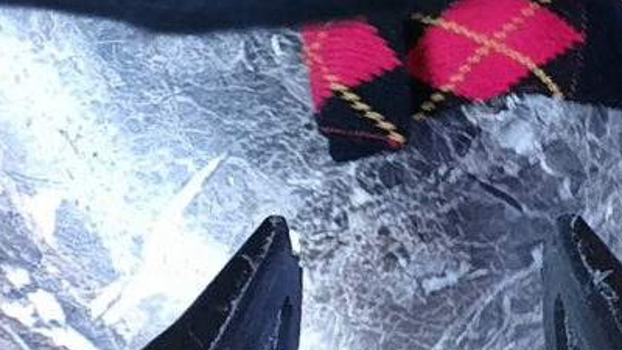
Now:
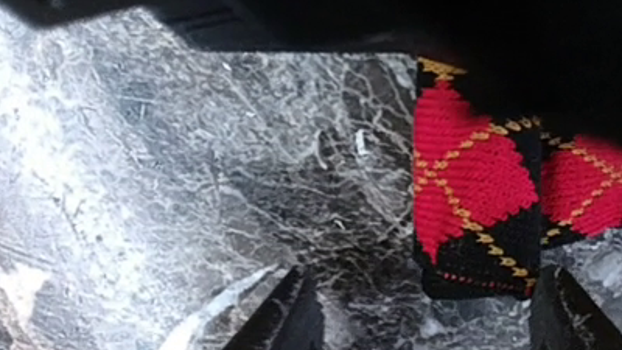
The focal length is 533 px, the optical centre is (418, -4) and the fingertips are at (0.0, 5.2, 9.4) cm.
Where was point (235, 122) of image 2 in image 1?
[180, 45]
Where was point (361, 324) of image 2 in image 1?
[300, 197]
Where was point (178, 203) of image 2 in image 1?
[147, 115]
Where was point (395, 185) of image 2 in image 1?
[306, 77]
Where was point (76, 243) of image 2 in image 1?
[79, 162]
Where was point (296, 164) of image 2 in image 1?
[229, 70]
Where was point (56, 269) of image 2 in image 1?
[67, 187]
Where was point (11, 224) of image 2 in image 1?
[31, 158]
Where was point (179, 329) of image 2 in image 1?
[161, 218]
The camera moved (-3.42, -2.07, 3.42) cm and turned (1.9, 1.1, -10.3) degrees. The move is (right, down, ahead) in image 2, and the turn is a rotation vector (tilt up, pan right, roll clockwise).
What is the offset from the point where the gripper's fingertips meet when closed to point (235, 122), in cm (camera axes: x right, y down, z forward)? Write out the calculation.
Match in image 1: (180, 45)
Lens distortion: large, but it has little effect on this depth
With the camera's turn undone = (180, 45) rotated by (-1.9, -1.1, 10.3) degrees = (161, 18)
Shift in y = 18 - 122 = -104 px
Pixels from centre = 18 - (-4) = 22 px
Depth = (focal length · move down - pixels from centre · move ahead) / shift = (533 · (-2.07) - 22 · 3.42) / (-104) = (-1103.31 - 75.24) / (-104) = -1178.55 / (-104) = 11.3 cm
Right of the camera ≈ -4.1 cm
Down from the camera ≈ 2.8 cm
From the fingertips = (right, down, depth) - fingertips = (-4.1, 2.8, 11.3) - (0.0, 5.2, 9.4) = (-4.1, -2.4, 1.9) cm
Would closing now pinch that exact spot? no
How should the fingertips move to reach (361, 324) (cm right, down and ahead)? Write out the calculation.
Match in image 1: (300, 197)
Lens distortion: too large to triangulate
Depth ≈ 10.9 cm
Right of the camera ≈ -1.3 cm
Down from the camera ≈ 7.7 cm
From the fingertips = (right, down, depth) - fingertips = (-1.3, 7.7, 10.9) - (0.0, 5.2, 9.4) = (-1.3, 2.5, 1.5) cm
Would closing now pinch that exact spot? no
